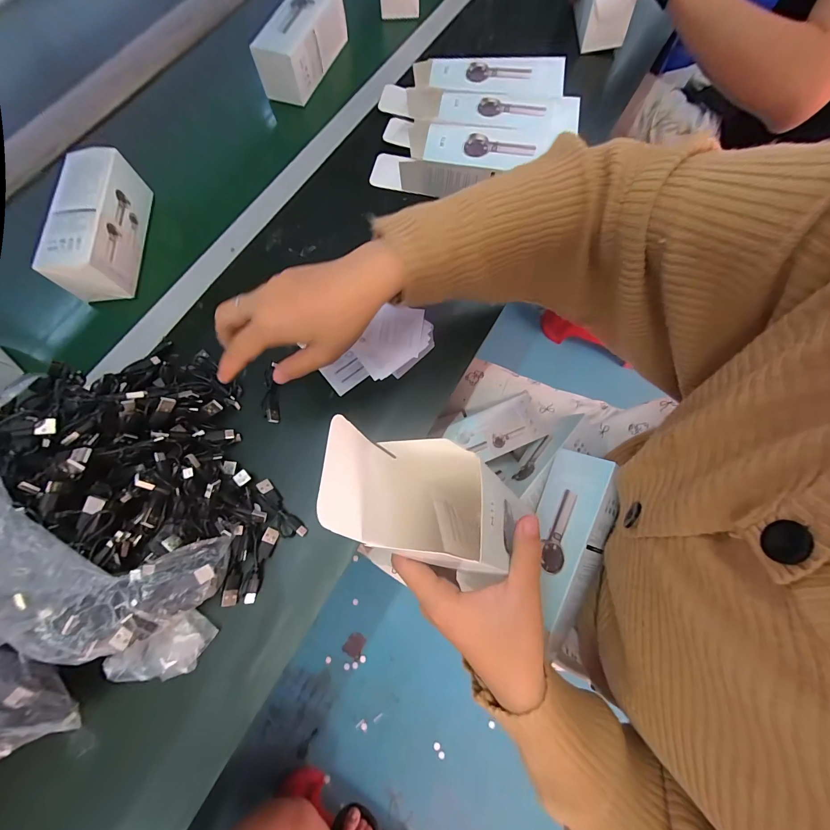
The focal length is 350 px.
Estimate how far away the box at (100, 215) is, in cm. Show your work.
Opposite edges: (114, 147), (77, 298)
True size ≈ 17.9 cm
Size in the image = sqrt((114 - 77)^2 + (298 - 147)^2) = 155 px
Depth = focal length * true size / size in the image = 350 * 17.9 / 155 = 40.4 cm
